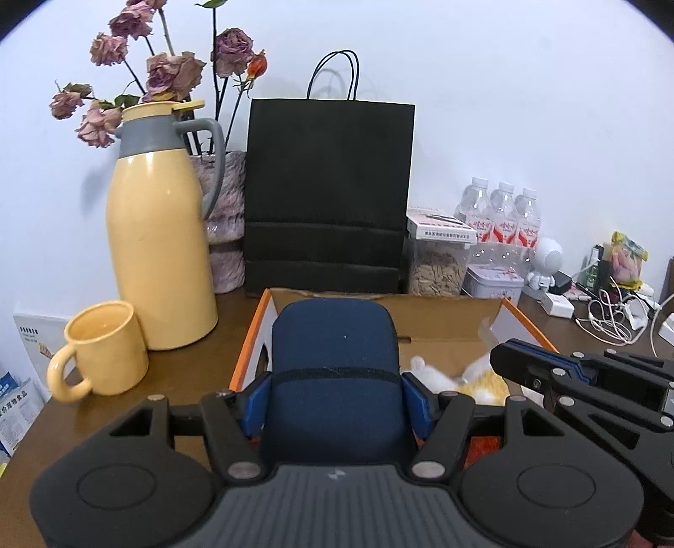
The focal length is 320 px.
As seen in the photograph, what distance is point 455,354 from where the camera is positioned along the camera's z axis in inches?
15.74

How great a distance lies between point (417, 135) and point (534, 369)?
0.51 meters

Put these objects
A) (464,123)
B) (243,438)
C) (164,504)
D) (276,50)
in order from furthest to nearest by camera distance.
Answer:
(464,123) → (276,50) → (243,438) → (164,504)

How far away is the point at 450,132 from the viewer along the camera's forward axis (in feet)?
1.65

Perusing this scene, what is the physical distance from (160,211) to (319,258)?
263 millimetres

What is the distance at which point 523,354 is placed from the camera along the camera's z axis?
0.471 feet

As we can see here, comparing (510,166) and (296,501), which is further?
(510,166)

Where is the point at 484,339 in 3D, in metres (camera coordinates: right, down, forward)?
(0.218, 0.051, 0.427)

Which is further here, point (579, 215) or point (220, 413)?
point (579, 215)

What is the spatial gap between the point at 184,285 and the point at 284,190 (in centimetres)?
20.9

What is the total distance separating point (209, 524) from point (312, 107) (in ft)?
1.61

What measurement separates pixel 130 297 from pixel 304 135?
0.33 m

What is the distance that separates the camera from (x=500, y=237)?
21.46 inches

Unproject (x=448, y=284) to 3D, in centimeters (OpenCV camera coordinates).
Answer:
(19.1, -3.4, 51.4)

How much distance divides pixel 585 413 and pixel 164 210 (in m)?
0.39

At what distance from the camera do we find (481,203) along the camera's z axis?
537 millimetres

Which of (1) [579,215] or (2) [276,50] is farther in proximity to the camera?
(1) [579,215]

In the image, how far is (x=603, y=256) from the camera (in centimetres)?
58.8

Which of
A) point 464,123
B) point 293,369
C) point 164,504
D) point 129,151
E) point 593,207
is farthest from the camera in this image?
point 593,207

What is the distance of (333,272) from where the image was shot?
1.662 ft

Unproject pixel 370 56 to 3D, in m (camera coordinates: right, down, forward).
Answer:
(0.059, -0.449, 0.434)

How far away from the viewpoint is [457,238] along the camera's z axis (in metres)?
0.43

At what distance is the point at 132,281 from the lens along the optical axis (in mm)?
320
